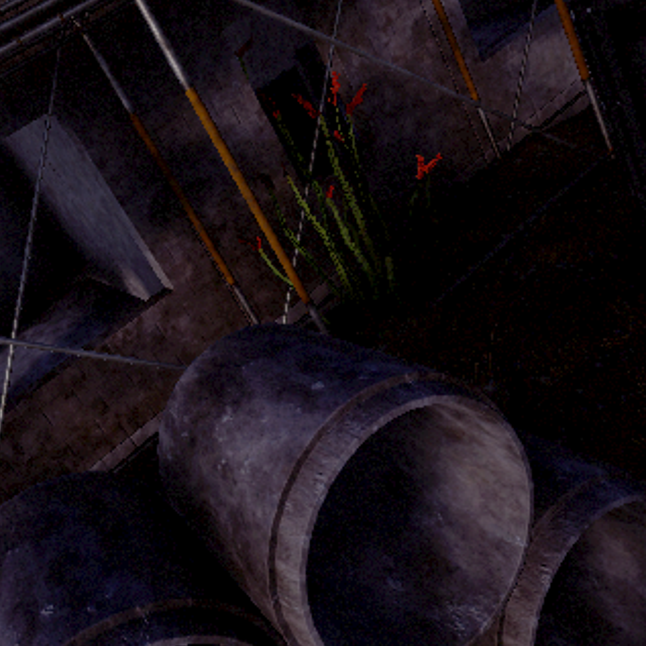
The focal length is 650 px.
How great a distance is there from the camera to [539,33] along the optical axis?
9157mm

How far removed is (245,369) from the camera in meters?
2.96

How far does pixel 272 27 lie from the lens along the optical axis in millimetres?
10175

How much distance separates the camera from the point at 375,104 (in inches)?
311

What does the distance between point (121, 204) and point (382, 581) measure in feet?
15.1

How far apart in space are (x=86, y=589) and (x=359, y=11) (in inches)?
281

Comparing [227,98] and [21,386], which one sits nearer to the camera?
[227,98]

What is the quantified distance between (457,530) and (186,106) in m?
5.11

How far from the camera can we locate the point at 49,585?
2268 mm

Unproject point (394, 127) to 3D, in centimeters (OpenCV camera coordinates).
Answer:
(83, -241, 809)

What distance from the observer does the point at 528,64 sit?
9.14 m

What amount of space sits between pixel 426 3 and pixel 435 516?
6851mm

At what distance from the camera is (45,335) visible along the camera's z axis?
11531 mm

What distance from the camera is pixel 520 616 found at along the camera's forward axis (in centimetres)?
296

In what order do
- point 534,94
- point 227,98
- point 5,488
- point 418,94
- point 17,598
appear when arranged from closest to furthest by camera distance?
point 17,598
point 5,488
point 227,98
point 418,94
point 534,94

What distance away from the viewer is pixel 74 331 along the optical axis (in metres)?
10.9

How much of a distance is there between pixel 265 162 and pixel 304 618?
5.66 m

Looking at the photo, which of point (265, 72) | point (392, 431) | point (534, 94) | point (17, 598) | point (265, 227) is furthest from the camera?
point (265, 72)

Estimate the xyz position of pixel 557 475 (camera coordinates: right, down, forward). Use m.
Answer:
(1.03, 0.68, 3.23)

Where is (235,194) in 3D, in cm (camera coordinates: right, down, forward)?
(-99, -143, 705)

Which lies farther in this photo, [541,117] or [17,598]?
[541,117]

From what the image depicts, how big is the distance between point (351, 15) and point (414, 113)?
143 centimetres

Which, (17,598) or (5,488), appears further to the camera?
(5,488)
